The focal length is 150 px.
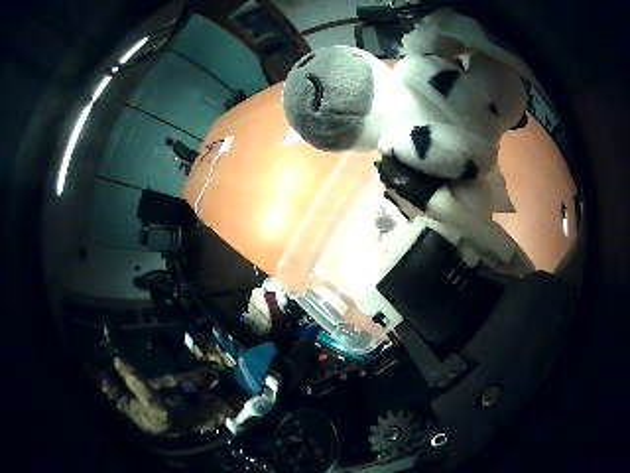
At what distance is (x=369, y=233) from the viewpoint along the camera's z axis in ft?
1.486

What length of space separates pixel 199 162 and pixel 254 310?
1817mm

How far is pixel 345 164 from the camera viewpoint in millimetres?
339

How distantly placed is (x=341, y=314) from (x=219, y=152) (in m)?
1.570

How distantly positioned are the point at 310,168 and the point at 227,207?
61.5cm

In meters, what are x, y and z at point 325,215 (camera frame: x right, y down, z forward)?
(0.037, -0.046, 0.401)

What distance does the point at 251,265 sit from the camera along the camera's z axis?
75.44 inches

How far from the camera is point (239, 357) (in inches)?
20.42

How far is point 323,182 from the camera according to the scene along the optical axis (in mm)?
570

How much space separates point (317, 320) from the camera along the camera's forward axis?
1.013 feet

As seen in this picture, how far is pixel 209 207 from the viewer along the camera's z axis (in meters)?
1.026

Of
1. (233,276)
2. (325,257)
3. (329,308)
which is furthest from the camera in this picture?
(233,276)

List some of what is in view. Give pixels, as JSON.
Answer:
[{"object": "white plush toy", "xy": [443, 99]}, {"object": "blue-grey floor", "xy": [168, 119]}]

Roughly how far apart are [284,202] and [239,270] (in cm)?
180.0

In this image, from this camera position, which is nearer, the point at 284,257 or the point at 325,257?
the point at 284,257

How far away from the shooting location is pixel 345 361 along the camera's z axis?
1.483 feet

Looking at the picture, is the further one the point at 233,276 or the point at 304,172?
the point at 233,276

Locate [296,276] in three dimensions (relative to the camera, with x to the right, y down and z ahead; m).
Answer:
(-0.048, 0.134, 0.439)
